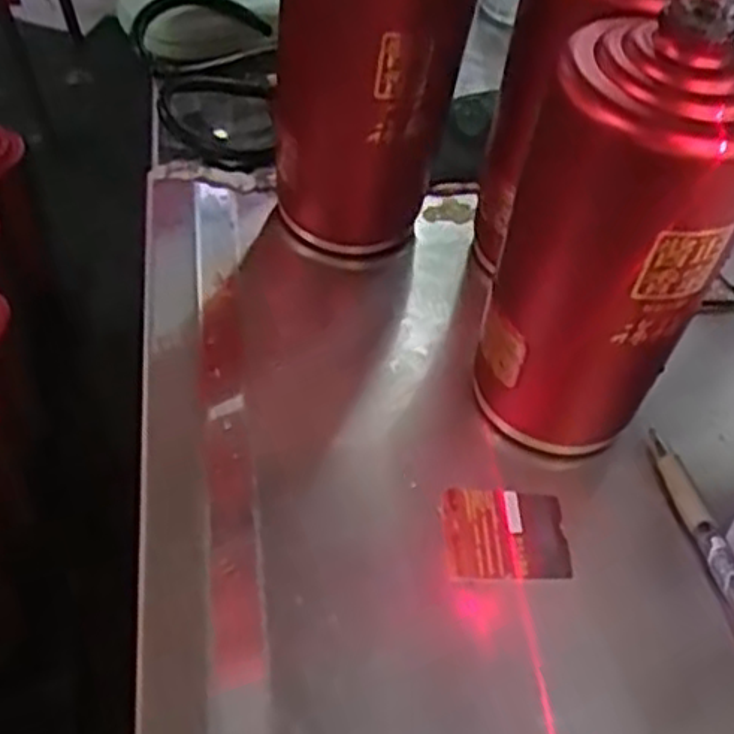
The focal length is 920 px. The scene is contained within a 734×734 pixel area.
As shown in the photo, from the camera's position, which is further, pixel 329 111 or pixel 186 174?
pixel 186 174

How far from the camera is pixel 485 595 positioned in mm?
352

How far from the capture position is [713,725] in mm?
327

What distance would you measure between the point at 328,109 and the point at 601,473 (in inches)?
7.91

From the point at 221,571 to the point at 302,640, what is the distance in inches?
8.25

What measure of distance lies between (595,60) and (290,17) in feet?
0.51

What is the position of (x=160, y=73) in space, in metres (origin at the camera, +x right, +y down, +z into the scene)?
(-0.109, -0.155, 0.492)

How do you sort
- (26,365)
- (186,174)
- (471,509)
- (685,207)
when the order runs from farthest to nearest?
1. (26,365)
2. (186,174)
3. (471,509)
4. (685,207)

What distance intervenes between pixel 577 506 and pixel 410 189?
0.563 ft

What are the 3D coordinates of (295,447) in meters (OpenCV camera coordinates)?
(-0.042, 0.048, 0.546)

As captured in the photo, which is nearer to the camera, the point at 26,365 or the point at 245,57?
the point at 245,57

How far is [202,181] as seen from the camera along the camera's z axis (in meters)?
0.47

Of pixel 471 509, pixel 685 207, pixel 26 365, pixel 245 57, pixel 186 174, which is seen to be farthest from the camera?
pixel 26 365

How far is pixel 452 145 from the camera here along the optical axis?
1.703 feet

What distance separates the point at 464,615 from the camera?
346 mm

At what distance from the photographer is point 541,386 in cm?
37.3

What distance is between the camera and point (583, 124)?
1.001 ft

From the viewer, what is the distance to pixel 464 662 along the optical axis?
13.15 inches

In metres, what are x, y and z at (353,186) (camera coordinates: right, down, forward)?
(-0.006, -0.085, 0.430)

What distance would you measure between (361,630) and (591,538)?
132 mm

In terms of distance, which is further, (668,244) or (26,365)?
(26,365)

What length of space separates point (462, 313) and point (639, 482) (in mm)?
123

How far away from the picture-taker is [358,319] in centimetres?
49.4
